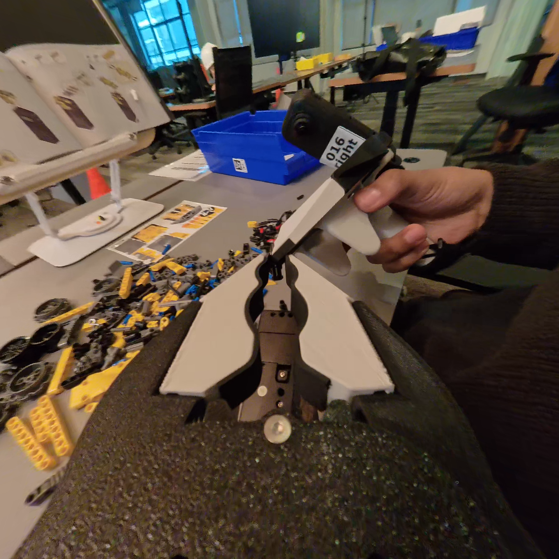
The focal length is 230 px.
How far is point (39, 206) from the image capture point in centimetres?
37.3

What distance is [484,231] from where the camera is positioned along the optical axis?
0.20m

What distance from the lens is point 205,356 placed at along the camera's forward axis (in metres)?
0.07

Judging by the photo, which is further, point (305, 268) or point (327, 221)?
point (327, 221)

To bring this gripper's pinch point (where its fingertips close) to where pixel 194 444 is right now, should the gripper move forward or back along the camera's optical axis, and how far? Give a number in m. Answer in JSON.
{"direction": "back", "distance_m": 0.103}

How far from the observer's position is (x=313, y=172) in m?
0.55

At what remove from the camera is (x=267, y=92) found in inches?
105.70

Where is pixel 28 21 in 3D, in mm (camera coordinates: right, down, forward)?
(-347, -356, 324)

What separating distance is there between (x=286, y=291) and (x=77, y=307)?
0.937ft

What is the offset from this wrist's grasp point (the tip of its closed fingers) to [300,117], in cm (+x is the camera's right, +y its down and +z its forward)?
(1.9, -13.5, 6.4)

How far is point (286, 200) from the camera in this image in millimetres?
465

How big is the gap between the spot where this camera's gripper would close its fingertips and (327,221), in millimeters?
40

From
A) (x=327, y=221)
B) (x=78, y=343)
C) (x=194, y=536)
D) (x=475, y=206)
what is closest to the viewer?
(x=194, y=536)

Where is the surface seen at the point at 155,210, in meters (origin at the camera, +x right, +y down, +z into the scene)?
(-0.269, -0.151, 0.509)

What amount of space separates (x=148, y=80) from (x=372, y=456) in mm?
638

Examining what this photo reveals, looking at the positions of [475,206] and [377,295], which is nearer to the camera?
[475,206]

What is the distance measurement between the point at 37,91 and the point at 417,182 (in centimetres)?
50.3

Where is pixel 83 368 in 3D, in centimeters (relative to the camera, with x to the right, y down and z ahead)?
(-19.8, 9.0, 23.6)

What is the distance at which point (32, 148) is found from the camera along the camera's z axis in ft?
1.03

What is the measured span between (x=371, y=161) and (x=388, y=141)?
3.2 centimetres

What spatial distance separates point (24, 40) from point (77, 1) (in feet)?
0.43

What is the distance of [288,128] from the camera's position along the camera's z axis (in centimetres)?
22.7

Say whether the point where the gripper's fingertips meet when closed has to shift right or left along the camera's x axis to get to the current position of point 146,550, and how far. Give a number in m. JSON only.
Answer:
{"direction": "left", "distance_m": 0.021}

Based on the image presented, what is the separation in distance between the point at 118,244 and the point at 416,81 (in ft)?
5.38

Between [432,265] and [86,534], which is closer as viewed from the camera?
[86,534]

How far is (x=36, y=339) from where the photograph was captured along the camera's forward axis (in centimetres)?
26.1

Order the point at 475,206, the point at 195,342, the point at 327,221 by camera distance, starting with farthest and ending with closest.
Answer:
1. the point at 475,206
2. the point at 327,221
3. the point at 195,342
